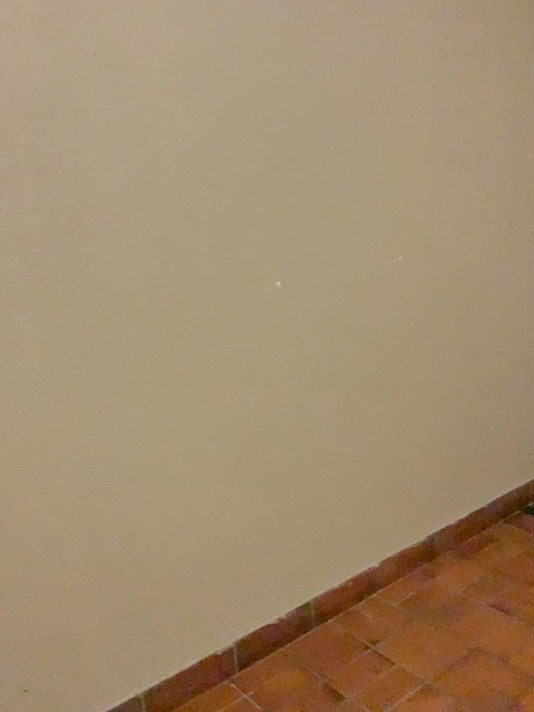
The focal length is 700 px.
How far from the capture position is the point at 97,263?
159 cm

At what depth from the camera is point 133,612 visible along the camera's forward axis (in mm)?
1791

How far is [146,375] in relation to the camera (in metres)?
1.71

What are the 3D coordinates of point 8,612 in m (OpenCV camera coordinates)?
(-0.59, 0.58, 1.57)

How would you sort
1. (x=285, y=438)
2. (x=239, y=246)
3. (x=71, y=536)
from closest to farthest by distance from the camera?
(x=71, y=536), (x=239, y=246), (x=285, y=438)

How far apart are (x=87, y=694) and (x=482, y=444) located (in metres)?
1.65

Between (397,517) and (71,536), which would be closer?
(71,536)

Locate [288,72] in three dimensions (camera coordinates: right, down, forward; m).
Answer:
(0.06, -0.75, 1.86)

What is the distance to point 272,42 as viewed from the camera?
5.94 ft

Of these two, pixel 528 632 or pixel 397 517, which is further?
pixel 397 517

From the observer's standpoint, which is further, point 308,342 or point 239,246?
point 308,342

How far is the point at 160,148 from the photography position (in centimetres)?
165

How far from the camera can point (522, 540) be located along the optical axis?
2.59 m

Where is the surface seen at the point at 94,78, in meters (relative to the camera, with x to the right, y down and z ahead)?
(-0.38, -0.60, 1.52)

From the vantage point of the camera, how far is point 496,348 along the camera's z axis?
103 inches

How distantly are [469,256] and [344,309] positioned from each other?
1.99 ft

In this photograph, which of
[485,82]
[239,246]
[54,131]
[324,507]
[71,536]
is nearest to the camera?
[54,131]

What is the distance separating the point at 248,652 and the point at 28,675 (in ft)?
2.18

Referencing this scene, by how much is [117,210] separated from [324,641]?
4.62ft

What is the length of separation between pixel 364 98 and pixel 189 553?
1374 mm

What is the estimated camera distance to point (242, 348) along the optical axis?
1.89 meters

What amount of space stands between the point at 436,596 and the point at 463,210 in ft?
4.22

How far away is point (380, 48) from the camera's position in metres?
2.05
